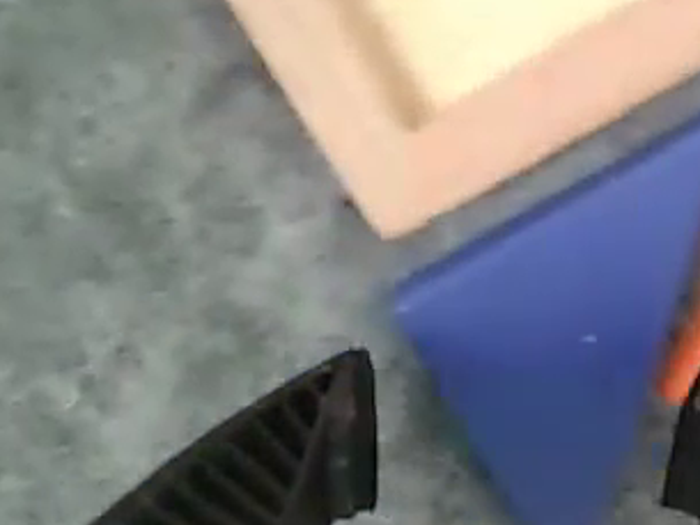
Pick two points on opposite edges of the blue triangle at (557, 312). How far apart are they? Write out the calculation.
Real size ≈ 3.2 cm
Opposite edges: (427, 266), (664, 351)
Size in the image = √((664 - 427)² + (351 - 266)²) = 252 px
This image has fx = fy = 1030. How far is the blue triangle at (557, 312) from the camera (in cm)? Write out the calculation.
Distance = focal length · real size / size in the image = 1030 · 3.2 / 252 = 13.1 cm
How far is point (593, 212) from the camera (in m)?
0.12
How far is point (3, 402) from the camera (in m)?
0.14
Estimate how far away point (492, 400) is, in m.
0.13
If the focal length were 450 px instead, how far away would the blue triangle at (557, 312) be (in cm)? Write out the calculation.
Distance = focal length · real size / size in the image = 450 · 3.2 / 252 = 5.7 cm
